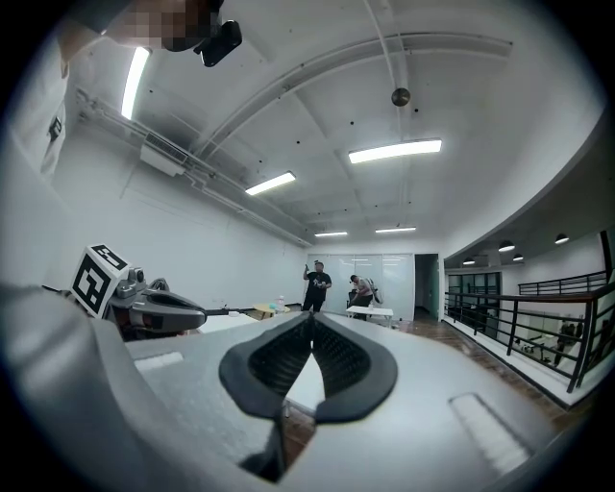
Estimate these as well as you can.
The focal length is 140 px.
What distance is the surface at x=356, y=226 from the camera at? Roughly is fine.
Around 5.6m
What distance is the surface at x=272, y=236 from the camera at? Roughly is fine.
Around 4.9m
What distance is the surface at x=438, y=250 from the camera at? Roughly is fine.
Around 3.9m
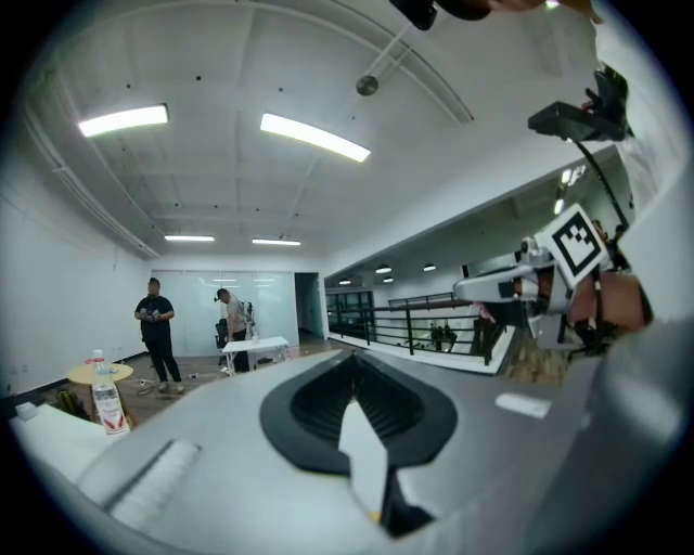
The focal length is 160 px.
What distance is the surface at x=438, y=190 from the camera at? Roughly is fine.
Around 2.1m
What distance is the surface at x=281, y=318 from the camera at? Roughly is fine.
Around 4.5m
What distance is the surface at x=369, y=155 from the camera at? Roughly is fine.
Around 2.5m
